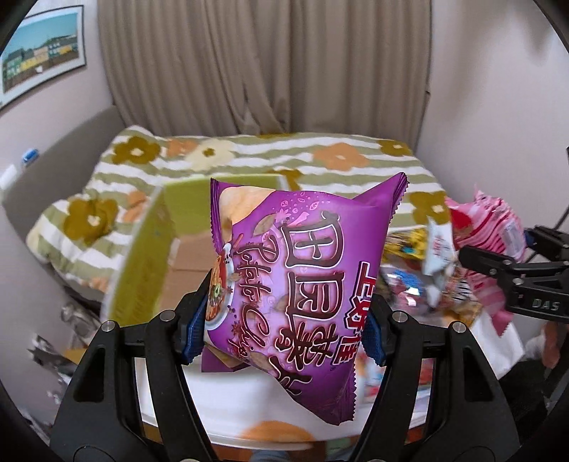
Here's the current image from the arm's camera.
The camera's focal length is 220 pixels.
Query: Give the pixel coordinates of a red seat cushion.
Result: no red seat cushion visible
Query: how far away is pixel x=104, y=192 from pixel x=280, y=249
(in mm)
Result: ~1058 millimeters
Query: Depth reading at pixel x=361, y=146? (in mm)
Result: ~1120 millimeters
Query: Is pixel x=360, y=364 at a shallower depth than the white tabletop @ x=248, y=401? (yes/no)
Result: no
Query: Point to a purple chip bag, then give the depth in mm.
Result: x=302, y=269, 70 millimeters
